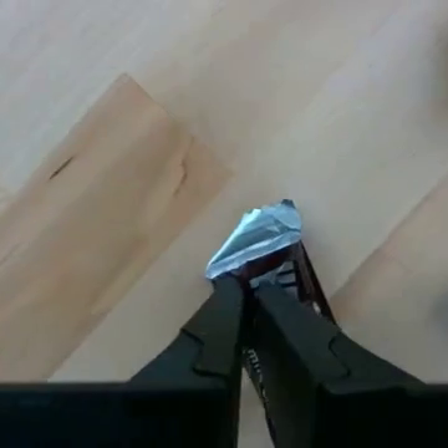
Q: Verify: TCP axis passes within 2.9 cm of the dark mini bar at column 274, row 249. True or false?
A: True
